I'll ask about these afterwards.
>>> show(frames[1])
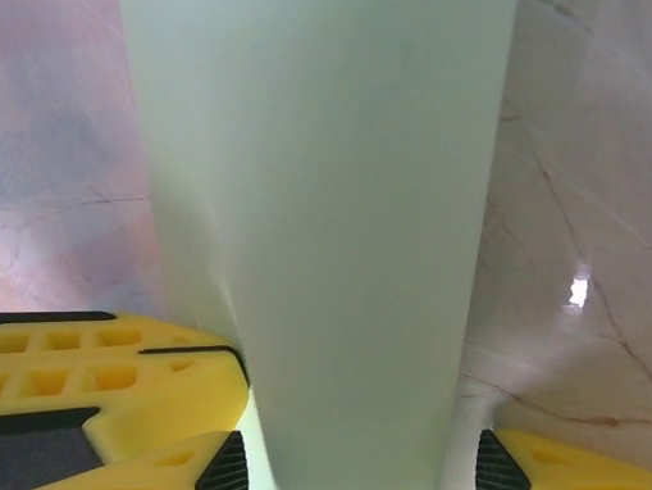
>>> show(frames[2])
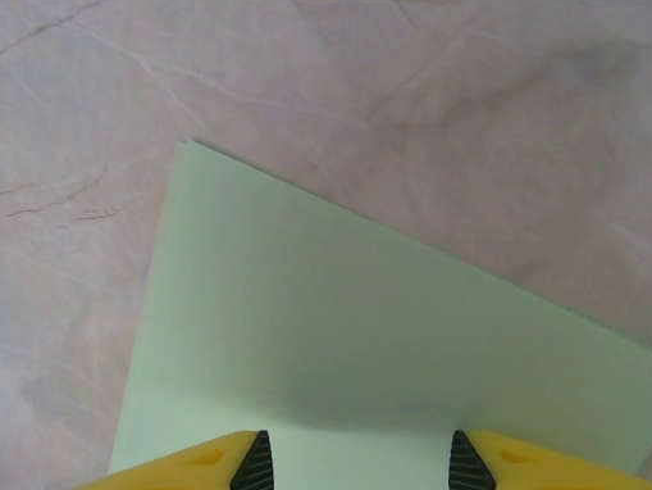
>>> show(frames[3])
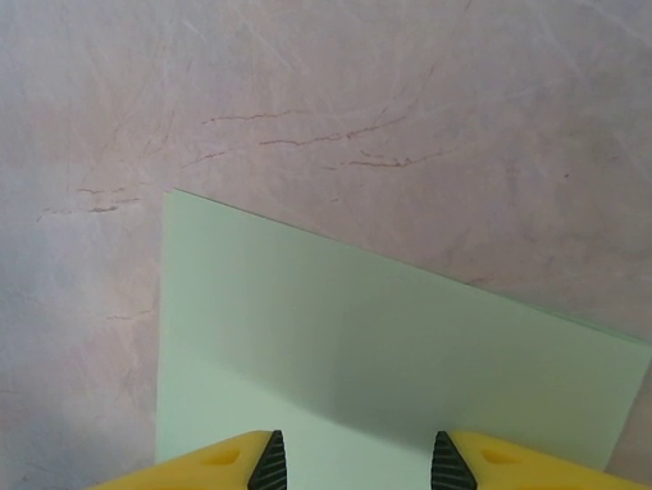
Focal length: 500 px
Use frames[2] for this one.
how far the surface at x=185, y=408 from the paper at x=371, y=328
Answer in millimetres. 49
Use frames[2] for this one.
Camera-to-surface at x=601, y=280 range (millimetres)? 76
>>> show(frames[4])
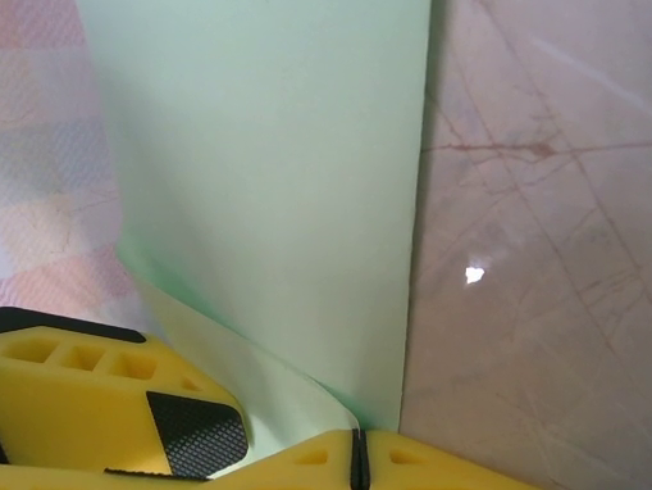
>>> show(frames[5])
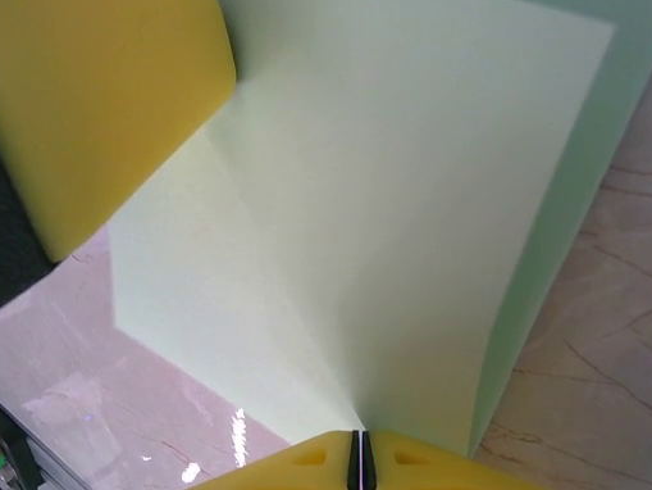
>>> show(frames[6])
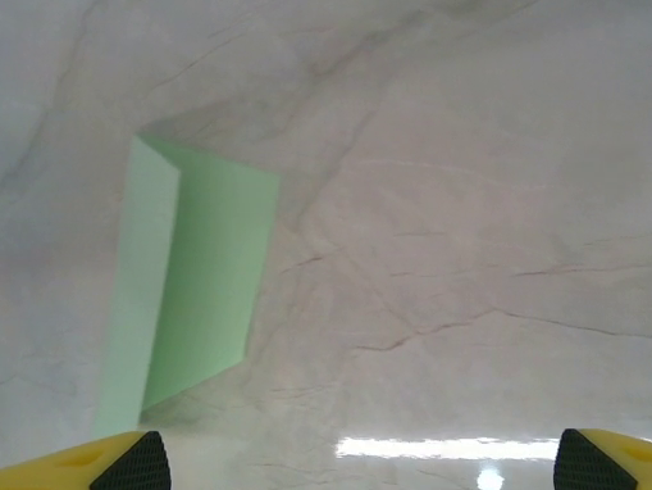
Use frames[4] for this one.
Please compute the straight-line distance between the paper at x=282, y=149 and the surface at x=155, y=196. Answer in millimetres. 51
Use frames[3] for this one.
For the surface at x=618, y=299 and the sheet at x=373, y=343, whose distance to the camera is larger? sheet at x=373, y=343
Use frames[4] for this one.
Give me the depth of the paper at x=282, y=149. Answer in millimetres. 81
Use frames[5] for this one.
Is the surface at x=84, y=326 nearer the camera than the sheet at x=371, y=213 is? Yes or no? No.
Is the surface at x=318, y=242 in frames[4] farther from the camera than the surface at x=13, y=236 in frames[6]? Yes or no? No.
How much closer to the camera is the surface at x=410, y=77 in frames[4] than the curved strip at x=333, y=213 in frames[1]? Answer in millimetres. 25
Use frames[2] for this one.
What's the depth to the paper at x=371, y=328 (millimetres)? 91
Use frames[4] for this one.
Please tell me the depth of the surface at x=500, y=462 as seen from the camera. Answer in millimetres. 70
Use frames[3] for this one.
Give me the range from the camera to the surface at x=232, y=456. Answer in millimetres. 79
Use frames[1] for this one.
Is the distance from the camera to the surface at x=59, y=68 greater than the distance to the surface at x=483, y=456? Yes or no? Yes.
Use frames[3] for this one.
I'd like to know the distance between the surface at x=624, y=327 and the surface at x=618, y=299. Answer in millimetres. 4
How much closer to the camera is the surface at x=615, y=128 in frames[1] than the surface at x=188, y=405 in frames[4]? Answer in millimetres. 59
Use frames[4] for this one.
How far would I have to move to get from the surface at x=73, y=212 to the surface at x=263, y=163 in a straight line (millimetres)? 110
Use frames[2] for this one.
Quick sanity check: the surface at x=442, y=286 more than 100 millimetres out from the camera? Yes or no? No.
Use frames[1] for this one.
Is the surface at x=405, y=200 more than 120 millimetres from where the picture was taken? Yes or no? No.
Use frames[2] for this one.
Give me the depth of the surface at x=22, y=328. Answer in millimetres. 123
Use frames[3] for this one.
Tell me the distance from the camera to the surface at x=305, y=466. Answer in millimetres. 107
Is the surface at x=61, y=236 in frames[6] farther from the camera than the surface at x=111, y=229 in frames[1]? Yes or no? Yes.
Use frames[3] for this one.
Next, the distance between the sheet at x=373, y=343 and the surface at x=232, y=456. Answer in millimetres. 31
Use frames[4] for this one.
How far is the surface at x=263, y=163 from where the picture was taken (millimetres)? 86
